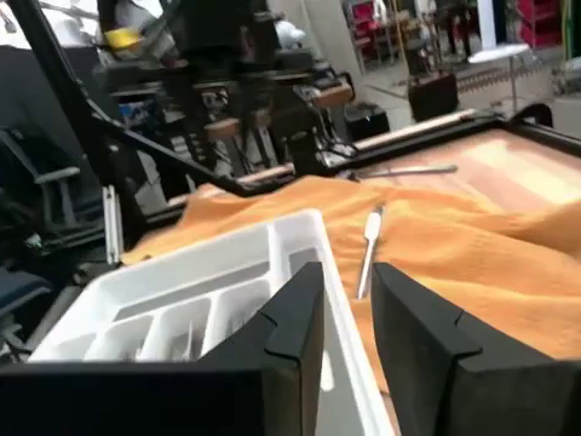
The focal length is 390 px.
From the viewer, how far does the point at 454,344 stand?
0.203ft

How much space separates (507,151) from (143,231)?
0.68 metres

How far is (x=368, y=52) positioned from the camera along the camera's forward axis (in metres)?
5.01

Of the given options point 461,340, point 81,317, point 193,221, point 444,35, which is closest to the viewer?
point 461,340

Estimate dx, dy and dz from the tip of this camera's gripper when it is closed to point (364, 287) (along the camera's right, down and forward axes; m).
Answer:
(0.059, 0.052, 0.287)

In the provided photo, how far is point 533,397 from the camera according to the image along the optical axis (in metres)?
0.04

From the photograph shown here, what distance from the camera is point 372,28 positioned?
4925 mm

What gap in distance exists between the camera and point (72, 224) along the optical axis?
2711 mm

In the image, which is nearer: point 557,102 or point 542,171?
point 542,171

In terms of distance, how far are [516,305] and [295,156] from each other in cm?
51.8

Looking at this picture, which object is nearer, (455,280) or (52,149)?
(455,280)

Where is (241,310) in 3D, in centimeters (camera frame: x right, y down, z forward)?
(-4.7, 9.0, 38.9)

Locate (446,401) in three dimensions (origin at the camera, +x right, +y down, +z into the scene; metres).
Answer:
(0.025, 0.030, 0.063)

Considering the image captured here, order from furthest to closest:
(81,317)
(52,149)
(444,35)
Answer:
1. (444,35)
2. (52,149)
3. (81,317)

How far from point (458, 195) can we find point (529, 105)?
1.078ft

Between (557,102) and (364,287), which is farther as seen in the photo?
(557,102)

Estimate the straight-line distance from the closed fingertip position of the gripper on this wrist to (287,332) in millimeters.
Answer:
45

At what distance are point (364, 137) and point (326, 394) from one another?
7.916ft

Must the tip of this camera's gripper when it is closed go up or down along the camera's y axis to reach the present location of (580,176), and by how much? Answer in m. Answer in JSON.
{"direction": "up", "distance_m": 0.070}

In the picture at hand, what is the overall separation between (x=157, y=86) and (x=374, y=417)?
0.30 m

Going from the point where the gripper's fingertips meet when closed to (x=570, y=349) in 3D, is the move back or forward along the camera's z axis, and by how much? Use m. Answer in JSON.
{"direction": "forward", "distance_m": 0.145}

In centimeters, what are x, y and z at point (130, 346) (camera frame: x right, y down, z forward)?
(-15.9, 12.9, 40.1)

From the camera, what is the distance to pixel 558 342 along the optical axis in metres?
0.26

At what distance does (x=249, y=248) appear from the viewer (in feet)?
1.67

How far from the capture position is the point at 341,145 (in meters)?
0.83

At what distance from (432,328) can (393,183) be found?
23.35 inches

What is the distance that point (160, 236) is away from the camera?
29.01 inches
